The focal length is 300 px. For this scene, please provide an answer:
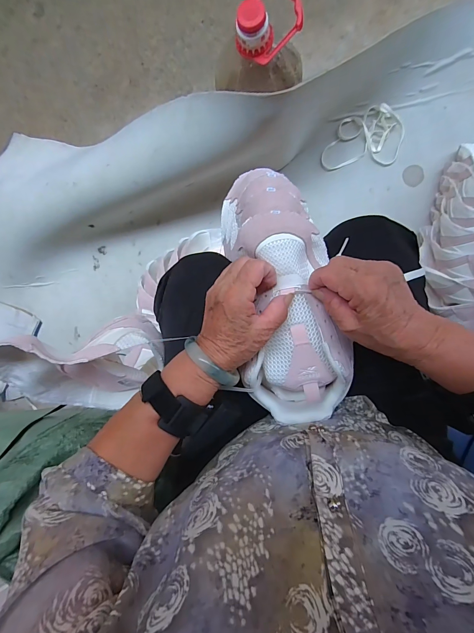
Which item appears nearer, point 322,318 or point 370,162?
point 322,318

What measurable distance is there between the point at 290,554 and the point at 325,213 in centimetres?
73.8

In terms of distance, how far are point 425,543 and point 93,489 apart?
0.246m

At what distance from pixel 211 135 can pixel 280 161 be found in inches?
9.40

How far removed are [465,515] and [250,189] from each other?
352 mm

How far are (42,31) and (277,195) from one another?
1.056m

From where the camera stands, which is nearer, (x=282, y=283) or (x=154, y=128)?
(x=282, y=283)

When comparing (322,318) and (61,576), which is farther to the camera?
(322,318)

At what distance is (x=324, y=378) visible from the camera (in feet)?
1.029

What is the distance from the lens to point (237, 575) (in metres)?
0.183

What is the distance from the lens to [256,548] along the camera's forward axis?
0.191m

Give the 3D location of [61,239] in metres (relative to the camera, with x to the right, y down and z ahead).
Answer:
(-0.479, -0.210, 0.825)

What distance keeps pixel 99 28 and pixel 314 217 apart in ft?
2.646

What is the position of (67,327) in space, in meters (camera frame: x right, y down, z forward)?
(-0.496, 0.032, 0.884)

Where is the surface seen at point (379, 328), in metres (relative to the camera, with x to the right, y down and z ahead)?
(0.119, 0.010, 0.253)

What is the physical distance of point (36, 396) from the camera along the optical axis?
1.292 ft

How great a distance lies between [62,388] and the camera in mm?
419

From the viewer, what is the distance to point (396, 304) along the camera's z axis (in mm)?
249

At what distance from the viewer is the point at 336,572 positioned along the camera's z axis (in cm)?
17.4

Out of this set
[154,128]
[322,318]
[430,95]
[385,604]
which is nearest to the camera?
[385,604]

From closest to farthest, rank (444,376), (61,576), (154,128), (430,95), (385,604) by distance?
(385,604)
(61,576)
(444,376)
(154,128)
(430,95)

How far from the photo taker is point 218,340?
28.2 cm

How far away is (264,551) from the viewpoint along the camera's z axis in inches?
7.48
